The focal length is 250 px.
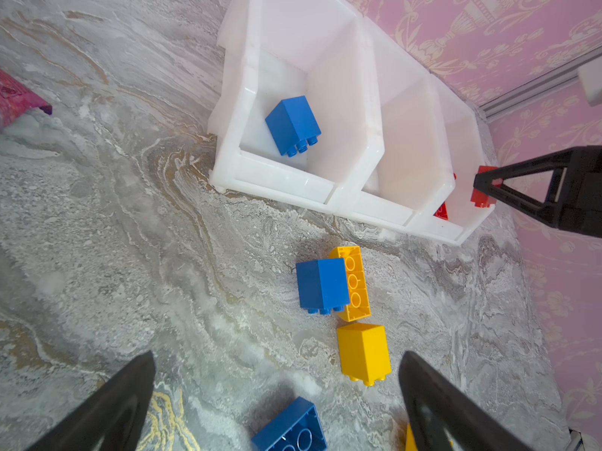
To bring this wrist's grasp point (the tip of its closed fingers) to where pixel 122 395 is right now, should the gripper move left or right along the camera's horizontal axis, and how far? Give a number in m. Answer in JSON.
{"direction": "left", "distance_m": 0.044}

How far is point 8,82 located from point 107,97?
0.053m

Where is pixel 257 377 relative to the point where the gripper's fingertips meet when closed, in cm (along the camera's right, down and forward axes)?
(-2.5, 6.1, 10.1)

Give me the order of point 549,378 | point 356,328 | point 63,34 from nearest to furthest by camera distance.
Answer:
1. point 63,34
2. point 356,328
3. point 549,378

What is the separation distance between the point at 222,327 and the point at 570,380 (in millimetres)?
819

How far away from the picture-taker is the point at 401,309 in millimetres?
324

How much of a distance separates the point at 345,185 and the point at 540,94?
2.480 ft

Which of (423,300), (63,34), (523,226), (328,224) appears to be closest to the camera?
(63,34)

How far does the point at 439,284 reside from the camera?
0.390m

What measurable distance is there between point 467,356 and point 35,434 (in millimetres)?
471

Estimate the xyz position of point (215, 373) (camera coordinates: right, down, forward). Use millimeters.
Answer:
(-62, 99, 177)

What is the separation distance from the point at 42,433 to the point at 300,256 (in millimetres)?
196

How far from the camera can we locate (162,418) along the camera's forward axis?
6.01 inches

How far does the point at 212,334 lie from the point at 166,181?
0.112 metres

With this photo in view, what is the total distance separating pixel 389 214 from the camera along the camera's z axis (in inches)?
11.12

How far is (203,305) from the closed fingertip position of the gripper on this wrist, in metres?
0.106

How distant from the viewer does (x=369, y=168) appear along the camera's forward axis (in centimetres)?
22.6

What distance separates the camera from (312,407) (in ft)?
0.639

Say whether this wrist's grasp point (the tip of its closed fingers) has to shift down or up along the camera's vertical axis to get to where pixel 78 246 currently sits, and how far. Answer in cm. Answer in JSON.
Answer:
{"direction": "up", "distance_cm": 3.7}

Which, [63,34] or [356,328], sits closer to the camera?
[63,34]

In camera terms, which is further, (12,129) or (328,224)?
(328,224)

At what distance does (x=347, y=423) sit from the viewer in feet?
0.787

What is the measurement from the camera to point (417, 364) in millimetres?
89

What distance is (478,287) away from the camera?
46.6 cm

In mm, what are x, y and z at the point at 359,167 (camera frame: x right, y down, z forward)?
(48, -46, 221)

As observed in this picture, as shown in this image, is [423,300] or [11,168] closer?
[11,168]

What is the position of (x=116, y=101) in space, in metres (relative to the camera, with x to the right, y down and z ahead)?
(-0.135, -0.085, 0.170)
